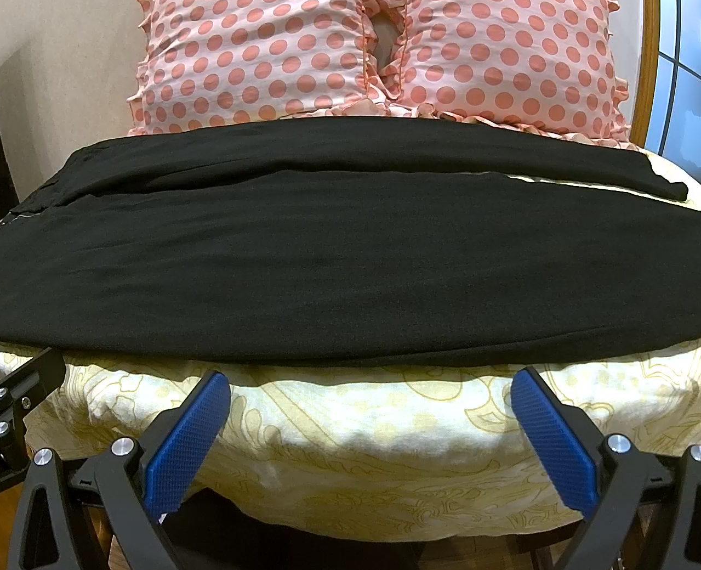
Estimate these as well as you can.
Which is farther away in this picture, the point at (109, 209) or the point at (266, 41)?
the point at (266, 41)
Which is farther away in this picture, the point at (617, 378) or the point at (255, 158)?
the point at (255, 158)
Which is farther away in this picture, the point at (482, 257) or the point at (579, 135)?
the point at (579, 135)
